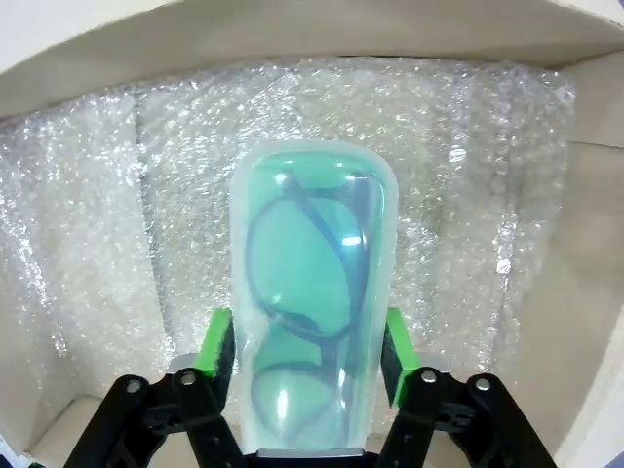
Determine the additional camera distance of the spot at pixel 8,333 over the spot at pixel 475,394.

Approximately 10 cm.

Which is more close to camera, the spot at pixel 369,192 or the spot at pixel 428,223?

The spot at pixel 369,192.

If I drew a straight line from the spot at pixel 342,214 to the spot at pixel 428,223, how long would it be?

Approximately 8 cm.

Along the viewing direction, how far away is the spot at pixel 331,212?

Approximately 12 cm.

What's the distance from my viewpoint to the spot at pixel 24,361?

Approximately 20 cm.

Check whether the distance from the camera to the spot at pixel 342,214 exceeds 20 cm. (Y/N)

N.

